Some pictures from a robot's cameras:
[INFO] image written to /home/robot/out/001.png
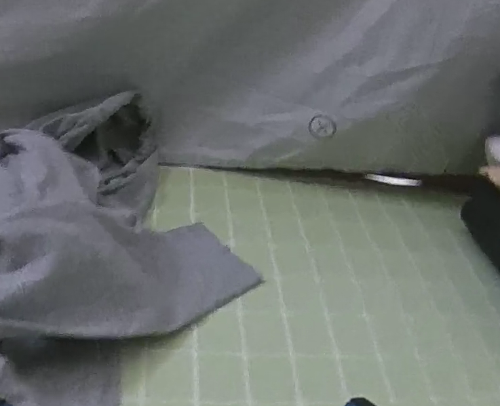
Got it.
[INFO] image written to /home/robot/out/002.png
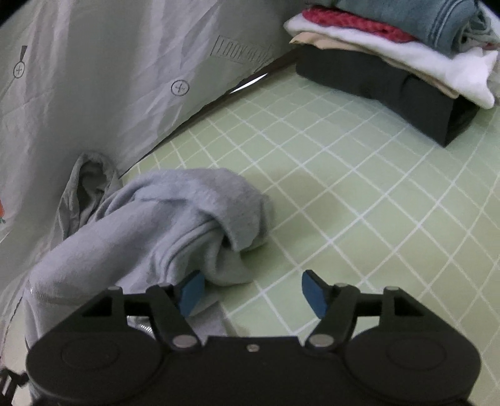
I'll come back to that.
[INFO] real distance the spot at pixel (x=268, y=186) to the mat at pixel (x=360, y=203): 10.0 cm
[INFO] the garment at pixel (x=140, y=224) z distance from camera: 16.5 cm
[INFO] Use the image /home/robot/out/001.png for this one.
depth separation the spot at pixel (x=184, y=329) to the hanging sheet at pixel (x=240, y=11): 11.8 cm
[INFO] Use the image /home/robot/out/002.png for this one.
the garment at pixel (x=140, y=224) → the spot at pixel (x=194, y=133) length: 25.2 cm
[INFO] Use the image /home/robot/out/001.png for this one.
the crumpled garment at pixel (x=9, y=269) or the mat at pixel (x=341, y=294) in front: the crumpled garment
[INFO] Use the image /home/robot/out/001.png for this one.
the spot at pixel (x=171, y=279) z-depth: 42.2 cm
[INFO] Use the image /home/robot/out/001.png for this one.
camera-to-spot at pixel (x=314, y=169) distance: 61.1 cm
